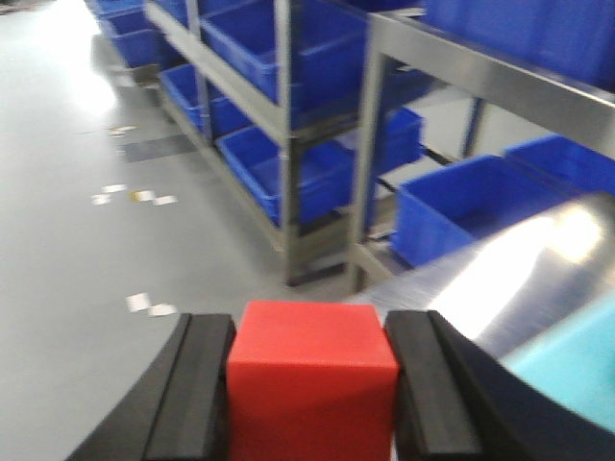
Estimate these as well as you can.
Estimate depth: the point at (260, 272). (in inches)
62
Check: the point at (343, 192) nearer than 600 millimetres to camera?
no
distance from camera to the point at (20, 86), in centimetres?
265
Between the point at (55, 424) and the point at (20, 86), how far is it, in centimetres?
218
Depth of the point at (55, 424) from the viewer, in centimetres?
112
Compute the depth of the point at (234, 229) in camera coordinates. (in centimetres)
174
